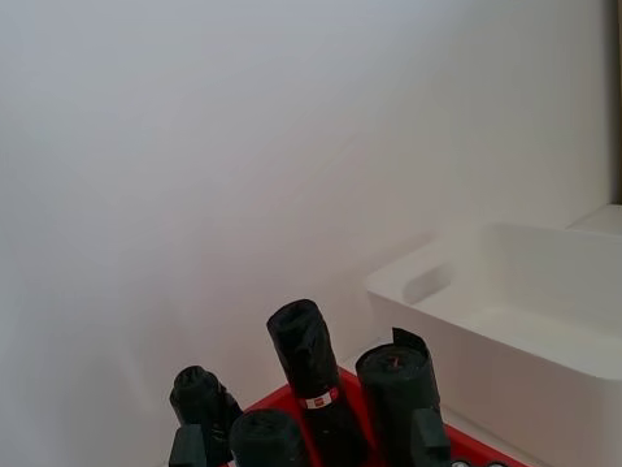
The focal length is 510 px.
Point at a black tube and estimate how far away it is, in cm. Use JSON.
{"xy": [298, 328], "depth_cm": 39.5}
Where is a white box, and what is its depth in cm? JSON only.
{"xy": [560, 332], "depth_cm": 55.0}
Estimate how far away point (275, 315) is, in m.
0.418
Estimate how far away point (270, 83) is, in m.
0.534
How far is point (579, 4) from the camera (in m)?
0.744
